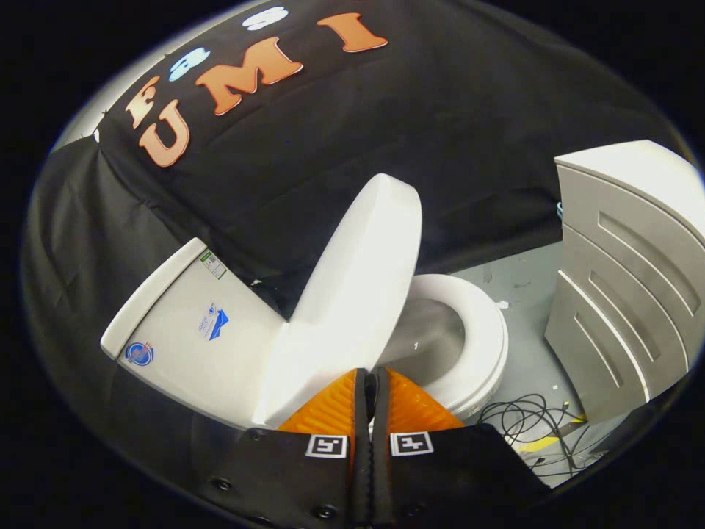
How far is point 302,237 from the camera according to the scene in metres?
1.11

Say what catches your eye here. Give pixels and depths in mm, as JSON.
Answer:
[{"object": "grey floor", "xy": [524, 286], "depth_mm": 803}]

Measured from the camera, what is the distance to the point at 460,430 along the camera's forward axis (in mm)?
63

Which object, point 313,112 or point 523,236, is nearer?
point 313,112

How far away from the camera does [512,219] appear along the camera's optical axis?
93.4 centimetres

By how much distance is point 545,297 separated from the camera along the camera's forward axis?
2.304ft

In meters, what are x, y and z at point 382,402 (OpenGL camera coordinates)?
(0.013, -0.074, -0.095)

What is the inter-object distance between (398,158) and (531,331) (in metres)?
0.87

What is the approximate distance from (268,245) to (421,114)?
3.173ft

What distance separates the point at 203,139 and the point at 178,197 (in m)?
0.39

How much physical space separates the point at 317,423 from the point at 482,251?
117.0 cm

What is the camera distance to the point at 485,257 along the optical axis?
105.2 cm

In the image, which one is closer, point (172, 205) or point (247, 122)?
point (247, 122)

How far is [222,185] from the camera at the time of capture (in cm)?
93.0

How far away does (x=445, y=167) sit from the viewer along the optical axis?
829 millimetres

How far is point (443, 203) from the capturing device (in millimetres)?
936

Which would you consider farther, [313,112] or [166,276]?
[313,112]

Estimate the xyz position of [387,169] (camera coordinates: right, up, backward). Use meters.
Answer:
(0.129, 0.425, -0.862)
